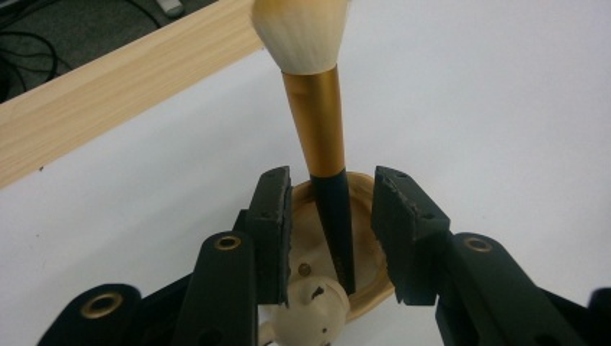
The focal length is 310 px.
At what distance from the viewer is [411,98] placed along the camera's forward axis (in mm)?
268

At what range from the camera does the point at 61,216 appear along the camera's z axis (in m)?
0.224

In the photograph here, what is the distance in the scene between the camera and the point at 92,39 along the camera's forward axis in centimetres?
115.3

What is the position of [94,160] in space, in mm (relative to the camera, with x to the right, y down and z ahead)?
(-163, -10, 239)

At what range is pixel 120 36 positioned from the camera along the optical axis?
3.795ft

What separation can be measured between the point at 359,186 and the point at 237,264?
103 mm

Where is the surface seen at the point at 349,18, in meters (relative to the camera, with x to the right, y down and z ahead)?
(0.042, -0.150, 0.302)

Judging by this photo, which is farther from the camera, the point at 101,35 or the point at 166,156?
the point at 101,35

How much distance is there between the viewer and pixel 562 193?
0.788 ft

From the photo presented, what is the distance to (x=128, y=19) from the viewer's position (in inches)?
46.57

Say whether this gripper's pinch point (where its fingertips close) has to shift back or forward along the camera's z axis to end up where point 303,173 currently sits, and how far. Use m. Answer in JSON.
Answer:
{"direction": "forward", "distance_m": 0.129}

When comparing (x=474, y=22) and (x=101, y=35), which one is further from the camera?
(x=101, y=35)

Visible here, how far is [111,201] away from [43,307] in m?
0.078

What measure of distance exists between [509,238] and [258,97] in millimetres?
222

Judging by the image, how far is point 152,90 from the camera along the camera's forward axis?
28.7cm

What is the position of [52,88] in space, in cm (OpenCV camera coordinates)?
(-23.4, -7.8, 28.7)

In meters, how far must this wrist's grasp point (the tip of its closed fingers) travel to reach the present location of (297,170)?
0.131

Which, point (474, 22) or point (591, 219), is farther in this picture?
point (474, 22)

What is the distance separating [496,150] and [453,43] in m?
0.110

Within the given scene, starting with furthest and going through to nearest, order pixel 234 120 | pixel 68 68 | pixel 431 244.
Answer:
pixel 68 68, pixel 234 120, pixel 431 244

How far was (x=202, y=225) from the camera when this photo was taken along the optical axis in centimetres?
22.4

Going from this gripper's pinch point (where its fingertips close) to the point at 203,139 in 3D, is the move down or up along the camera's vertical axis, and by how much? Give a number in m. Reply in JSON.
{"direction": "up", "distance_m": 0.035}

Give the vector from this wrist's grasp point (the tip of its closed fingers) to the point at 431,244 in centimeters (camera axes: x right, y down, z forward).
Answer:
(2.1, 1.0, -3.8)

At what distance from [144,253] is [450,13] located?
1.117 feet

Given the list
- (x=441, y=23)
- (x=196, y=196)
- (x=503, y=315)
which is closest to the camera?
(x=503, y=315)

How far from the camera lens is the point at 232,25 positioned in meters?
0.317

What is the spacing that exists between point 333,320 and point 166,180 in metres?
0.187
